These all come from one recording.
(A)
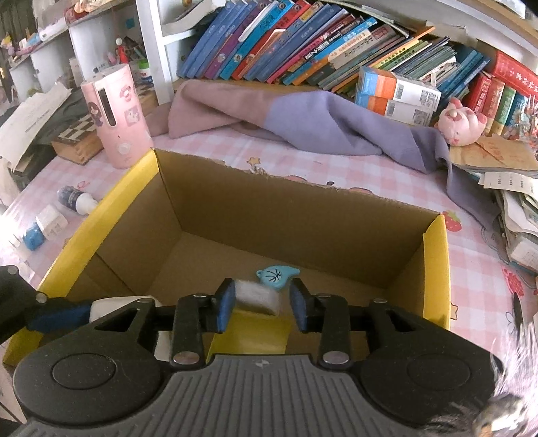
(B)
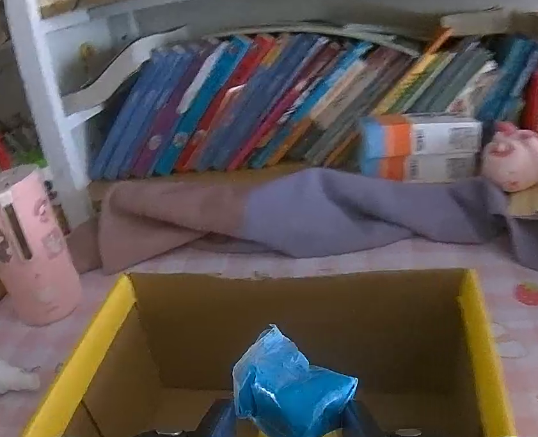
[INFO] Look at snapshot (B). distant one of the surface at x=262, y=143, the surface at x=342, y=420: The surface at x=262, y=143
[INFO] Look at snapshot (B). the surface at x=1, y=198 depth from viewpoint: 0.415m
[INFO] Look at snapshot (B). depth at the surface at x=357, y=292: 0.301m
